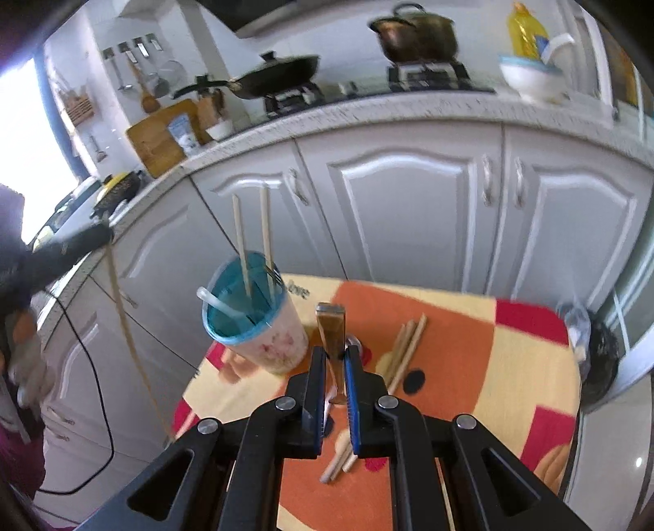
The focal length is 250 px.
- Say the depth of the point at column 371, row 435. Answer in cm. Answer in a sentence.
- The z-distance from the camera to the point at column 371, row 435 is 6.6cm.
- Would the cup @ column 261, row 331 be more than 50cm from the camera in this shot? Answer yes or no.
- No
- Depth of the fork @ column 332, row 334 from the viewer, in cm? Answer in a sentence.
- The fork @ column 332, row 334 has a depth from the camera of 11.6cm.
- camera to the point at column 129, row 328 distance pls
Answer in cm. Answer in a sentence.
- The point at column 129, row 328 sits 58.7cm from the camera.
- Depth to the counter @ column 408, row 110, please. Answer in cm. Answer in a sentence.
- The counter @ column 408, row 110 has a depth from the camera of 34.4cm.
